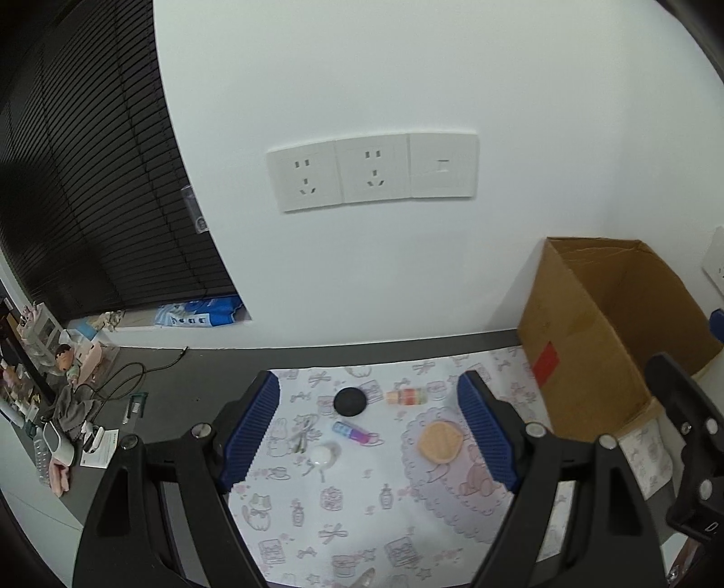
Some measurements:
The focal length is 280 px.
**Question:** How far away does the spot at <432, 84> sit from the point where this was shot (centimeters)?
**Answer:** 23.1 centimeters.

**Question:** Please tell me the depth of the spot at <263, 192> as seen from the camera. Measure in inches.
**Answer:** 12.6 inches.

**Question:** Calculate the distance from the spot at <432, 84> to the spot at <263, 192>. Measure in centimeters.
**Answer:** 24.3 centimeters.

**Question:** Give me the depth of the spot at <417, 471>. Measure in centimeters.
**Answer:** 34.0 centimeters.

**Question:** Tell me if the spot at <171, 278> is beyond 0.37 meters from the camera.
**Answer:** Yes.

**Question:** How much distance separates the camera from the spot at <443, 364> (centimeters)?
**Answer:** 47.0 centimeters.

